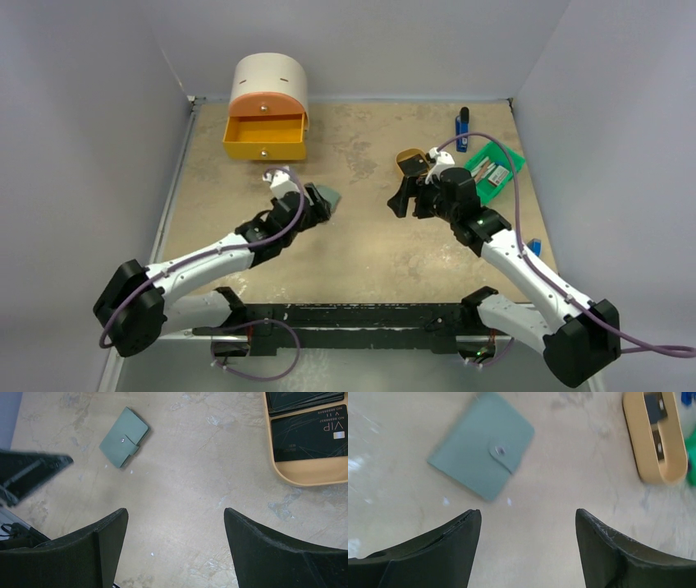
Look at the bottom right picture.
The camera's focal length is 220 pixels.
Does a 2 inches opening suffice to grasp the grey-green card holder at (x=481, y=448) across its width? no
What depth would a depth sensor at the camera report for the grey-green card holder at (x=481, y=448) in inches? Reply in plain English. As far as I can tell, the grey-green card holder at (x=481, y=448) is 9.0 inches from the camera.
